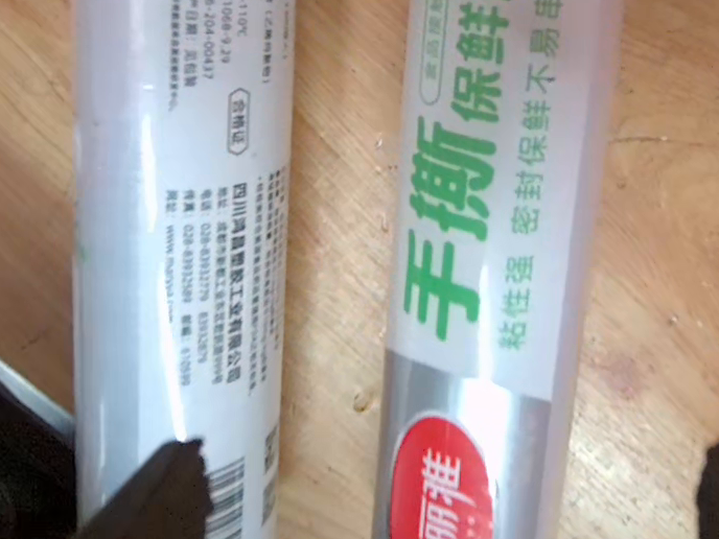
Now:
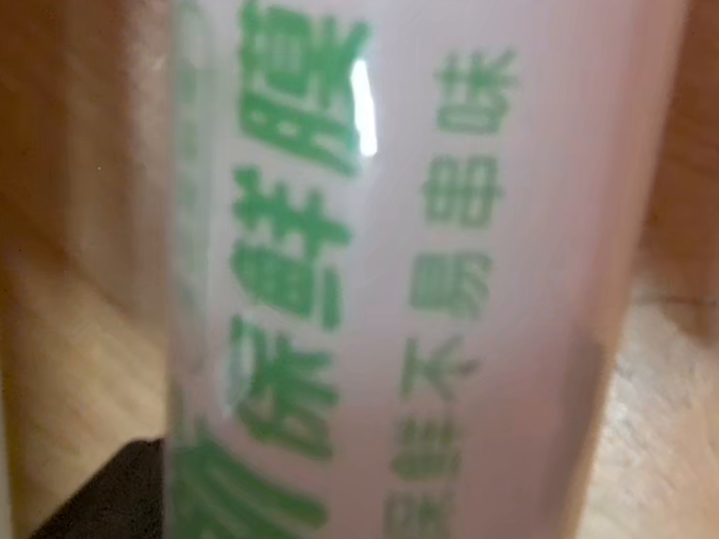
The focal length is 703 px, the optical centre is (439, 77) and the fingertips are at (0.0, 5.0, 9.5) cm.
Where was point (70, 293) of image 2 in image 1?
[312, 145]
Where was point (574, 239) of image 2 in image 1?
[589, 29]
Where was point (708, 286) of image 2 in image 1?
[663, 130]
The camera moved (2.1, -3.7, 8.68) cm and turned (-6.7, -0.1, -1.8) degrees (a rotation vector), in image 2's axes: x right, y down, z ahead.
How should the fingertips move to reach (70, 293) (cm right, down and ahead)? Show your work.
In image 1: (312, 145)
Lens distortion: small
Corrected for the turn = (312, 145) rotated by (6.7, 0.1, 1.8) degrees = (313, 59)
Disparity in x = 313 - 70 = 243 px
Pixels from centre = 313 - 439 = -126 px
Depth = (focal length * move right - pixels from centre * move ahead) / disparity = (703 * 2.1 - (-126) * 8.68) / 243 = (1476.3 - (-1093.68)) / 243 = 2569.98 / 243 = 10.6 cm
Right of the camera ~ -5.6 cm
Down from the camera ~ 3.1 cm
From the fingertips = (right, down, depth) - fingertips = (-5.6, 3.1, 10.6) - (0.0, 5.0, 9.5) = (-5.6, -1.9, 1.1) cm
If I closed now, would that point be between the fingertips? no
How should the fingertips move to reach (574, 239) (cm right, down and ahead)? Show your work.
In image 1: (589, 29)
Lens distortion: small
Corrected for the turn = (589, 29) rotated by (6.7, 0.1, 1.8) degrees = (595, -50)
Disparity in y = -50 - 239 = -289 px
Pixels from centre = -50 - 77 = -127 px
Depth = (focal length * move down - pixels from centre * move ahead) / disparity = (703 * (-3.7) - (-127) * 8.68) / (-289) = (-2601.1 - (-1102.36)) / (-289) = -1498.74 / (-289) = 5.2 cm
Right of the camera = (x - centre x) * depth / focal length = (574 - 439) * 5.2 / 703 = 1.0 cm
Down from the camera = (y - centre y) * depth / focal length = (239 - 77) * 5.2 / 703 = 1.2 cm
From the fingertips = (right, down, depth) - fingertips = (1.0, 1.2, 5.2) - (0.0, 5.0, 9.5) = (1.0, -3.8, -4.3) cm
If I closed now, would that point be between the fingertips? no
